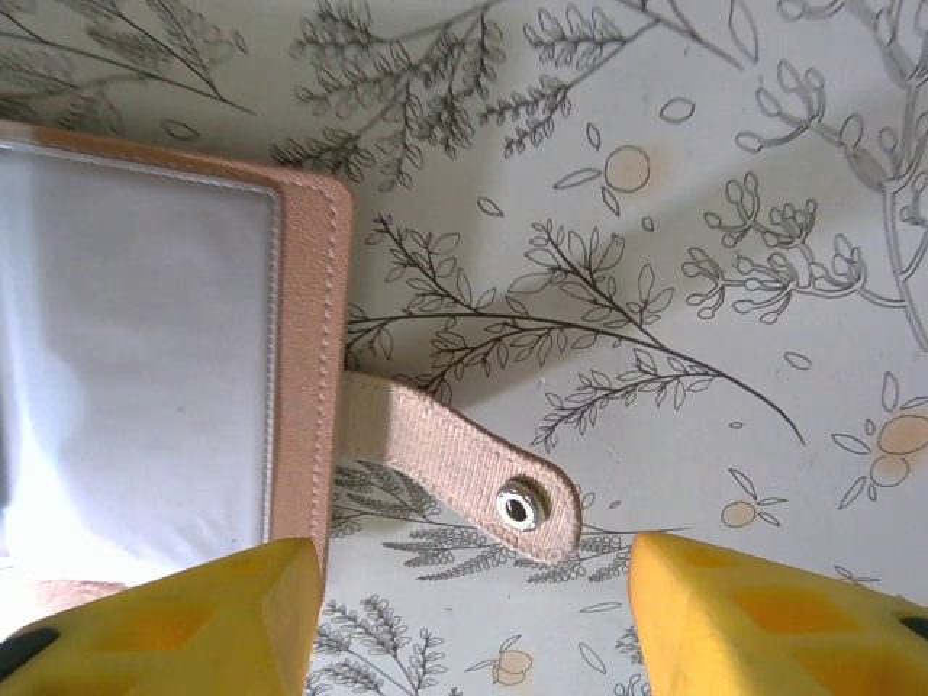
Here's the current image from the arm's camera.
Question: In this image, is the snap strap less than 10 mm from the tips of the fingers? Return a boolean.
Answer: false

